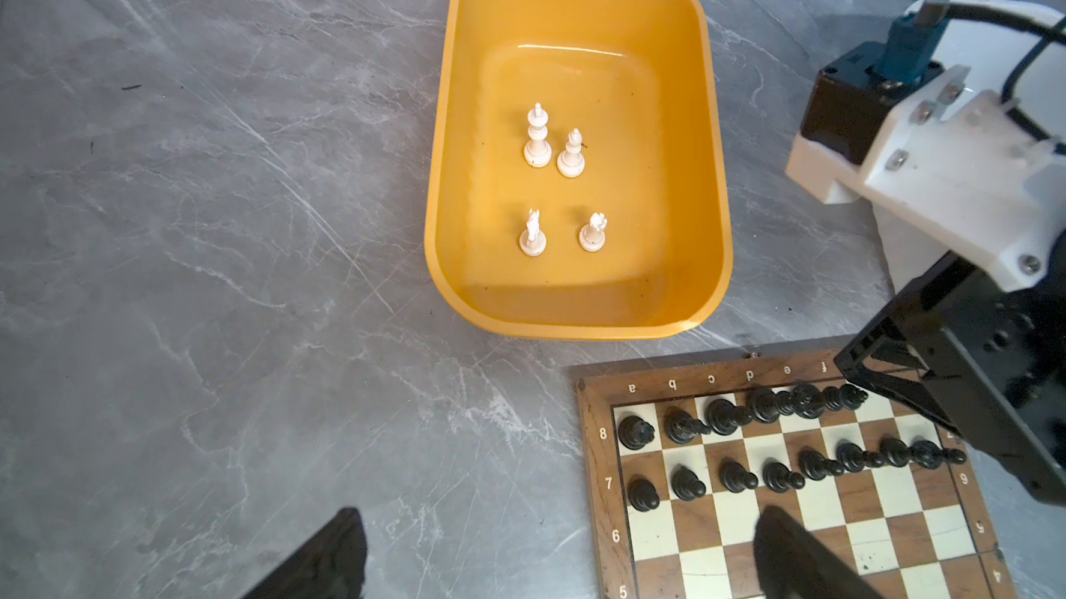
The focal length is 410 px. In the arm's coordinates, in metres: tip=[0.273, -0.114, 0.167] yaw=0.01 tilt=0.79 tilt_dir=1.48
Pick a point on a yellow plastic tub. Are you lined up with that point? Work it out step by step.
Yellow plastic tub: pixel (578, 33)
Where the gripper would land if lowered straight down: (532, 479)
Error right in the picture ≈ 0.029 m
Error up in the picture ≈ 0.300 m
Picture right, in the arm's axes = (cos(yaw), sin(yaw)) = (cos(0.01), sin(0.01)) = (1.000, 0.010)
Picture up, in the arm's axes = (-sin(yaw), cos(yaw)) = (-0.010, 1.000)
Move = error right × picture right + error up × picture up = 0.029 × (1.000, 0.010) + 0.300 × (-0.010, 1.000) = (0.026, 0.300) m
Goal = tip + move = (0.273, -0.114) + (0.026, 0.300) = (0.299, 0.186) m
Distance to move = √(0.026² + 0.300²) = 0.301 m
Lined up (within 0.02 m)? 0.301 ≥ 0.02, so no
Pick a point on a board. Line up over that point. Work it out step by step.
Board: pixel (902, 521)
Where the gripper would land if lowered straight down: (532, 479)
Error right in the picture ≈ 0.219 m
Error up in the picture ≈ -0.023 m
Picture right, in the arm's axes = (cos(yaw), sin(yaw)) = (cos(0.01), sin(0.01)) = (1.000, 0.010)
Picture up, in the arm's axes = (-sin(yaw), cos(yaw)) = (-0.010, 1.000)
Move = error right × picture right + error up × picture up = 0.219 × (1.000, 0.010) + (-0.023) × (-0.010, 1.000) = (0.219, -0.021) m
Goal = tip + move = (0.273, -0.114) + (0.219, -0.021) = (0.492, -0.135) m
Distance to move = √(0.219² + (-0.021)²) = 0.220 m
Lined up to begin with (within 0.02 m)? 0.220 ≥ 0.02, so no
